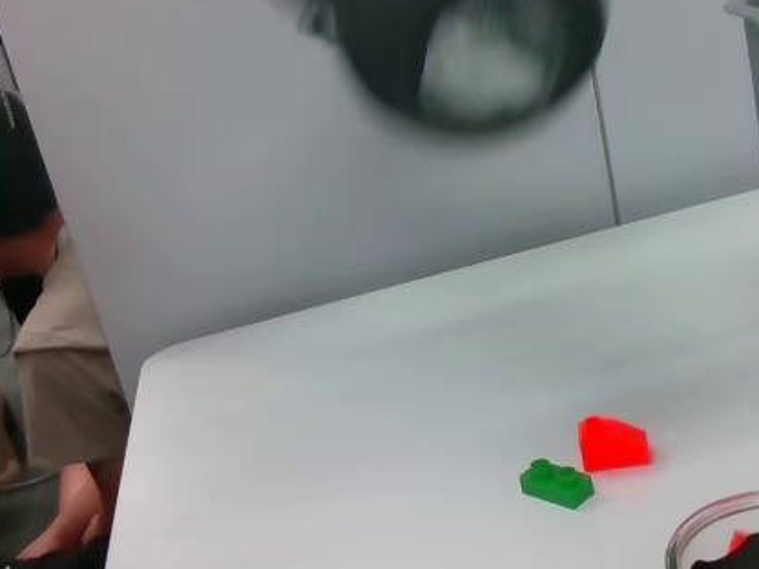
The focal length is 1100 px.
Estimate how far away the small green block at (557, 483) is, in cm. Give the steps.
True size ≈ 3.4 cm
Endpoints: (524, 472), (591, 495)
Size in pixels = √((591 − 524)² + (495 − 472)²) = 71 px
Depth = focal length × true size ÷ size in pixels = 1100 × 3.4 ÷ 71 = 52.7 cm
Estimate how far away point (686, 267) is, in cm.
74.0
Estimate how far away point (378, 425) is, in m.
0.619
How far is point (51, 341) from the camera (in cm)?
119.1
